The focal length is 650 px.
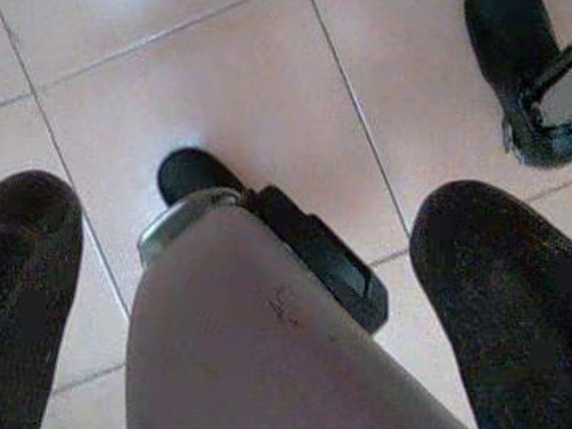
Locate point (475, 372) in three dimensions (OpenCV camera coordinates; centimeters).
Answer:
(2.6, 2.1, 9.4)

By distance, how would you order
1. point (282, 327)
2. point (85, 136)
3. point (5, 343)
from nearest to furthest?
1. point (5, 343)
2. point (282, 327)
3. point (85, 136)

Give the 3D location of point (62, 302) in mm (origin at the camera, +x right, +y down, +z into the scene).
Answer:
(-33, 13, 92)

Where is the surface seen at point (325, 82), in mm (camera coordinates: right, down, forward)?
(37, -129, 620)

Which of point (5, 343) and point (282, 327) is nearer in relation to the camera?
point (5, 343)

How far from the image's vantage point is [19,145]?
596mm

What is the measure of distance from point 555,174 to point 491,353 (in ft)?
2.046

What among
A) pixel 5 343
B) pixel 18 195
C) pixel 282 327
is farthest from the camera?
pixel 282 327

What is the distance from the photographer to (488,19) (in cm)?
61.5

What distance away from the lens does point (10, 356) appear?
6.8 centimetres

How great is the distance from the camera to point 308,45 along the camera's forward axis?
613 millimetres

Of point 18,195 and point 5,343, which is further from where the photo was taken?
point 18,195

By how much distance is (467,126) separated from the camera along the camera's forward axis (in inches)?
25.17

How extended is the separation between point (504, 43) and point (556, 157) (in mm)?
118

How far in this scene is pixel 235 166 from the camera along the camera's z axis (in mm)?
623

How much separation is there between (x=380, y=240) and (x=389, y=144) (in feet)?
0.308

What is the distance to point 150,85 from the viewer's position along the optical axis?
602mm

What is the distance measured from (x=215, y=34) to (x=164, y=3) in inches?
2.24

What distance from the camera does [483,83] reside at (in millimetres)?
637

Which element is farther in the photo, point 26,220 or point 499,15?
point 499,15

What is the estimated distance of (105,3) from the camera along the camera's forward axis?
1.916 feet

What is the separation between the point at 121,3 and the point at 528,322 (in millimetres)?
580

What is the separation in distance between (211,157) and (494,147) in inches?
10.81
